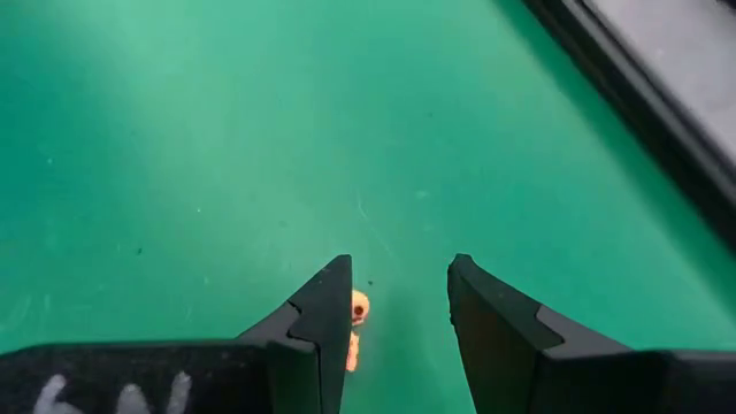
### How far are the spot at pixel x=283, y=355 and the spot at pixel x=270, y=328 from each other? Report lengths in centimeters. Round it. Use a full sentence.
The vector from the spot at pixel x=283, y=355 to the spot at pixel x=270, y=328 has a length of 2 cm.

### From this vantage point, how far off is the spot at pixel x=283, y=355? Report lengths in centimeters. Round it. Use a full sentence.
From where the picture was taken, the spot at pixel x=283, y=355 is about 5 cm away.

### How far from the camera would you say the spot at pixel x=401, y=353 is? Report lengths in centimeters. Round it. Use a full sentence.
From the viewpoint of this photo, the spot at pixel x=401, y=353 is 15 cm away.

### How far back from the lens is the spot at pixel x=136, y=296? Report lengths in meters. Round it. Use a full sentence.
The spot at pixel x=136, y=296 is at a depth of 0.15 m.

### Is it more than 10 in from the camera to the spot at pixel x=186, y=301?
No

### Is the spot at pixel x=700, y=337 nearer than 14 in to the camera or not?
Yes

